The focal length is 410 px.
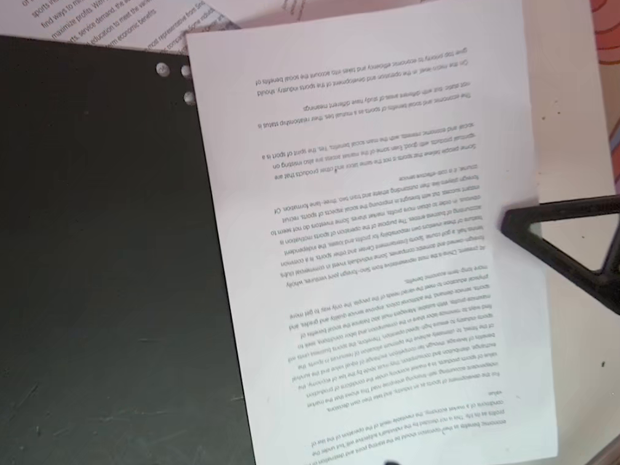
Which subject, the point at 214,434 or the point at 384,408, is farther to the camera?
the point at 384,408

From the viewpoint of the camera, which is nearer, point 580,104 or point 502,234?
point 502,234

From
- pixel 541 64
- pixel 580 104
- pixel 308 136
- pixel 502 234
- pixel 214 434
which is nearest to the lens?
pixel 214 434

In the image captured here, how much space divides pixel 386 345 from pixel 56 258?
0.740 feet

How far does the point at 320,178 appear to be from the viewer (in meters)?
0.29

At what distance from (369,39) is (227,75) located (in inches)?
4.13

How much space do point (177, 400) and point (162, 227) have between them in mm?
96

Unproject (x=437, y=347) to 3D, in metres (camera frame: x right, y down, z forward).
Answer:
(0.094, 0.082, 0.318)

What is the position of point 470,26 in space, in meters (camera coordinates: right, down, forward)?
(0.108, -0.131, 0.307)

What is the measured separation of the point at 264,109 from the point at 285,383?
17.4 cm

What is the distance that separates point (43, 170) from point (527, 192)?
12.21 inches

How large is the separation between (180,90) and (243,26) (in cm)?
6.5

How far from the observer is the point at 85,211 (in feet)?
0.71

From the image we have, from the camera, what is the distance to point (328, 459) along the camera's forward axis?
28.8cm

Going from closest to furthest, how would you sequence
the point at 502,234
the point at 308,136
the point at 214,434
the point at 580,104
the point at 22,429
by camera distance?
the point at 22,429 < the point at 214,434 < the point at 308,136 < the point at 502,234 < the point at 580,104

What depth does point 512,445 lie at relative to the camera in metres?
0.34

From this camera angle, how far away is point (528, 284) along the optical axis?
1.058 ft

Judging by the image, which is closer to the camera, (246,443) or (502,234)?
(246,443)

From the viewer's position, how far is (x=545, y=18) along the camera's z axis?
50.0 cm

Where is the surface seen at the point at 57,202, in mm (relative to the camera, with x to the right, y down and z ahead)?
(-134, -15, 208)

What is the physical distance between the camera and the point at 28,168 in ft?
0.66

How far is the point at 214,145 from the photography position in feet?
0.86

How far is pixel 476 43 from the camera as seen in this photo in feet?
1.01
